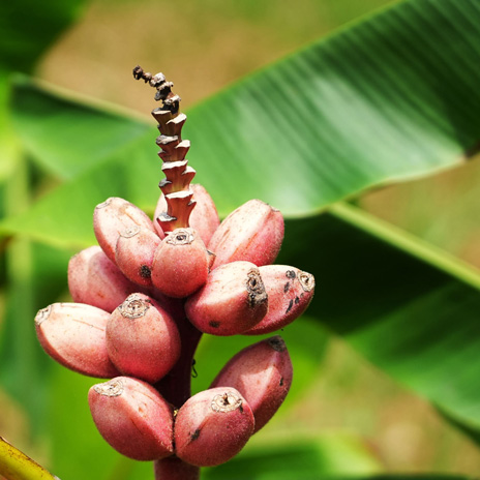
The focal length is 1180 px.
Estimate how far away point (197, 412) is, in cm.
71.4
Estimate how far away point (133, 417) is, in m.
0.713
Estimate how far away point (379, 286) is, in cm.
116.8
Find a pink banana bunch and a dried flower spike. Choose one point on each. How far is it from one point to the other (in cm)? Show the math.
Pink banana bunch: at (175, 309), depth ≈ 76.5 cm
Dried flower spike: at (170, 153), depth ≈ 72.3 cm
Gap in the image plane ≈ 9.6 cm
Depth gap = 76.5 − 72.3 = 4.2 cm
Total distance = √(gap in the image plane² + depth gap²) = √(9.6² + 4.2²) = 10.5 cm
